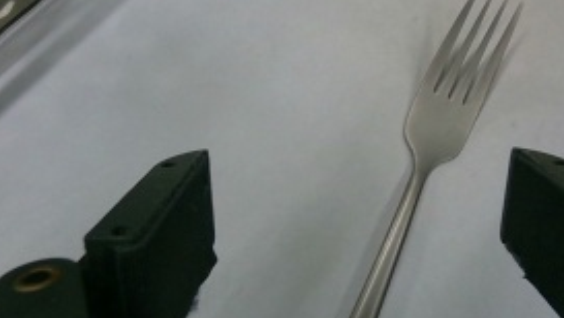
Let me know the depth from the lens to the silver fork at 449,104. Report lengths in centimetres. 16.4 centimetres
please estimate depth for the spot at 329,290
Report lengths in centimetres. 15.0 centimetres
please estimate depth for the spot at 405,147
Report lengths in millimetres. 161 millimetres
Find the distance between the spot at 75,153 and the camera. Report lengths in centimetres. 16.7 centimetres
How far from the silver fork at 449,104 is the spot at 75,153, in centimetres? 13.8 centimetres
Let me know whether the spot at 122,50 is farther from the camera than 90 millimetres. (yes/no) yes
